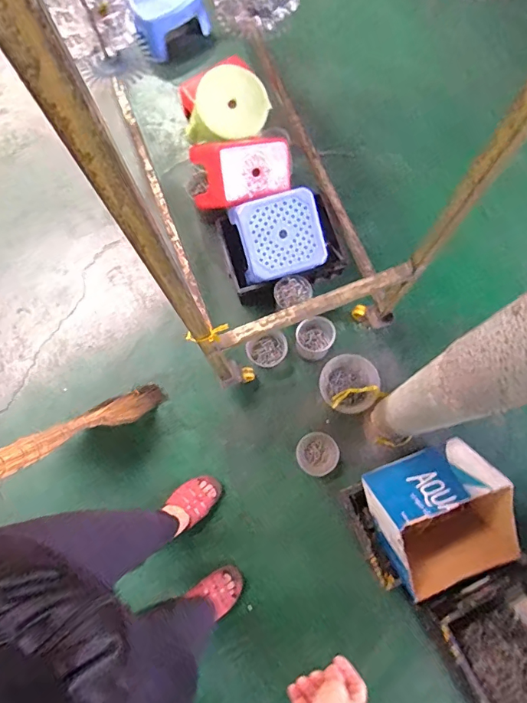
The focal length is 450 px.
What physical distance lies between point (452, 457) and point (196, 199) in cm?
98.1

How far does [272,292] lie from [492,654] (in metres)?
1.018

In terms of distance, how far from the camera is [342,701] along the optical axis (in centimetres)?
46.1

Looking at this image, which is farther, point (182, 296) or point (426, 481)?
point (426, 481)

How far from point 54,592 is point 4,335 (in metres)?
1.237

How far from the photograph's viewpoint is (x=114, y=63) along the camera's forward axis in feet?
4.190

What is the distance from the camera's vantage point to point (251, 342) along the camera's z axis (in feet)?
4.488

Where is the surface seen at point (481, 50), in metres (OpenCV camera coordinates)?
(0.736, -1.018, 1.529)

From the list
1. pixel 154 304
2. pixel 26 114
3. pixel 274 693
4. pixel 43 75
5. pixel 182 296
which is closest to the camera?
pixel 43 75

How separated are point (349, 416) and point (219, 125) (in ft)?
3.237

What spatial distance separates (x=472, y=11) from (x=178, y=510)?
6.053 feet

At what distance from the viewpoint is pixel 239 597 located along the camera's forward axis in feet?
4.000

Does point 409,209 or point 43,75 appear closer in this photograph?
point 43,75

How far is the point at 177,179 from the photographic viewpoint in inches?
61.44

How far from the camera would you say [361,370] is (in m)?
1.298

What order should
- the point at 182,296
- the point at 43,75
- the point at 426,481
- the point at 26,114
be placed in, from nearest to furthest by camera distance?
the point at 43,75, the point at 182,296, the point at 426,481, the point at 26,114

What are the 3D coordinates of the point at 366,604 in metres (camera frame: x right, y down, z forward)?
(0.283, 0.695, 1.243)

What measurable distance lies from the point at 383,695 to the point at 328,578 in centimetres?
31.1

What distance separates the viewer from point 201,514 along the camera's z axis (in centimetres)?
125.0

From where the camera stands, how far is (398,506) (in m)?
1.024

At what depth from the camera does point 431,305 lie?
133.2cm

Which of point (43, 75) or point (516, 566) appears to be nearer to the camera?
point (43, 75)

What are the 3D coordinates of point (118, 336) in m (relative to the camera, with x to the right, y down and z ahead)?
(-0.452, -0.047, 1.411)
